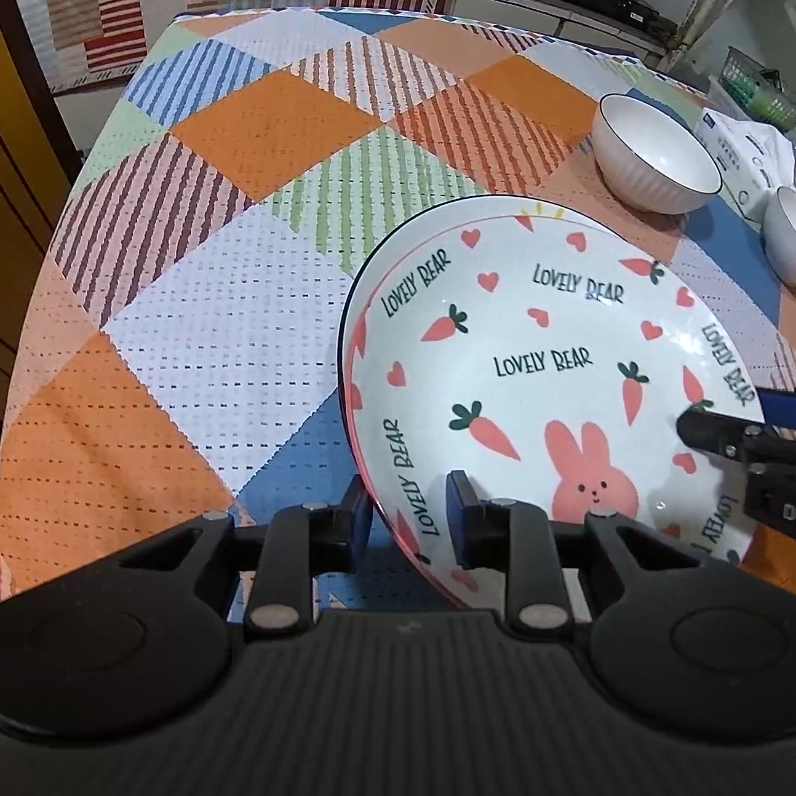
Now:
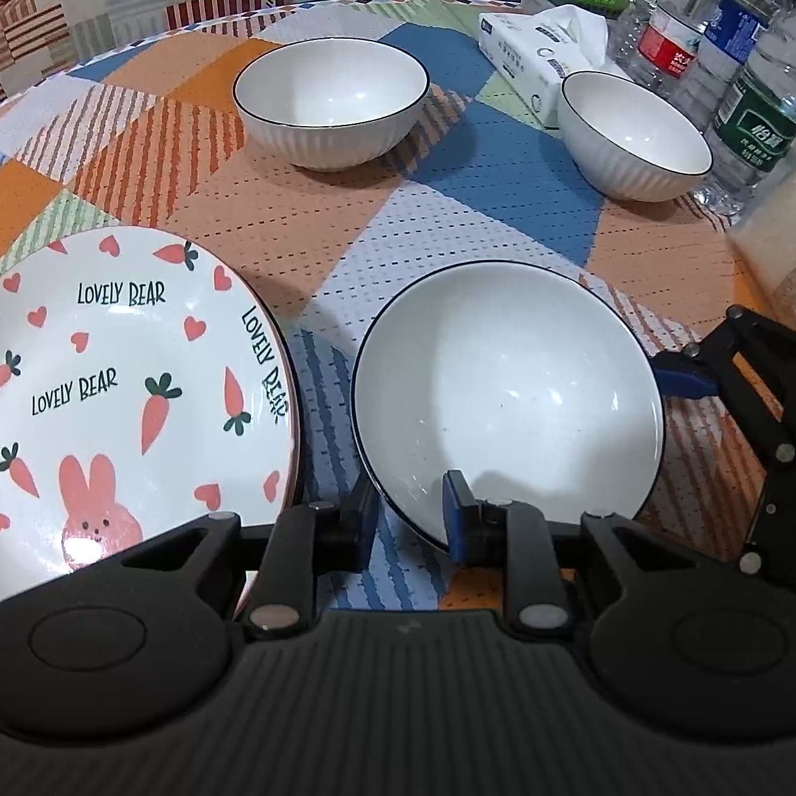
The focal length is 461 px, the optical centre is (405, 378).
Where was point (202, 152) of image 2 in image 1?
[530, 150]
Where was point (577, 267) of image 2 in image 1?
[775, 327]
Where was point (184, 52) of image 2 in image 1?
[456, 42]
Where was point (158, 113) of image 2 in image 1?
[466, 93]
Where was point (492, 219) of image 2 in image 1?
[732, 281]
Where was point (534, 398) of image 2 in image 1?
hidden
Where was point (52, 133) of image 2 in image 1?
[335, 65]
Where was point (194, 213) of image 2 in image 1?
hidden
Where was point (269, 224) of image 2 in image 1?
hidden
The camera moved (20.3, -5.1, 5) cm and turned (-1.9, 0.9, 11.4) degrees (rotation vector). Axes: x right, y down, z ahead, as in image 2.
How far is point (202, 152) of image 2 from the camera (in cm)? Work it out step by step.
In image 1: (530, 150)
Lens distortion: too large to triangulate
Depth by eye ~ 27.6 cm
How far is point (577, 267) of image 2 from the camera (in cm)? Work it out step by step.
In image 1: (775, 327)
Lens distortion: too large to triangulate
Depth by eye ~ 26.0 cm
